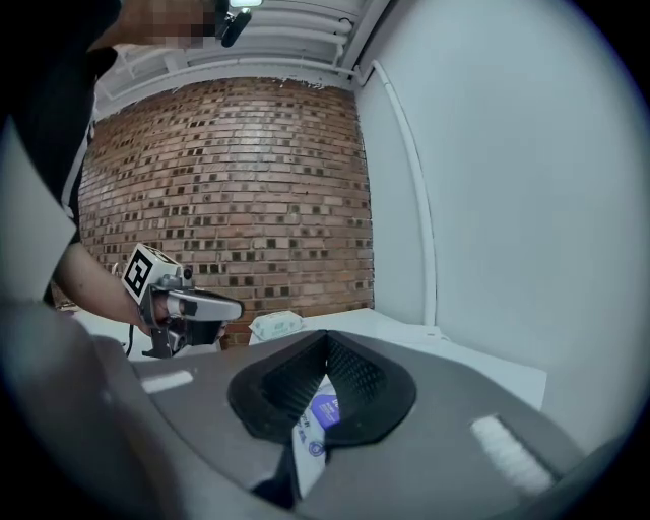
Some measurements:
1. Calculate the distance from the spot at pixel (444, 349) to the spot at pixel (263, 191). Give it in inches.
Approx. 39.0 in.
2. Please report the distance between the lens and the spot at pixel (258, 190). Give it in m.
Approx. 0.710 m.
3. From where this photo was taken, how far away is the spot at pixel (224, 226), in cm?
Approx. 65.8 cm.
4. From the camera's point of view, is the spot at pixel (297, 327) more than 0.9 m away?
No.
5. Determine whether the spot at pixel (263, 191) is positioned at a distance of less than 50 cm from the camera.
No.
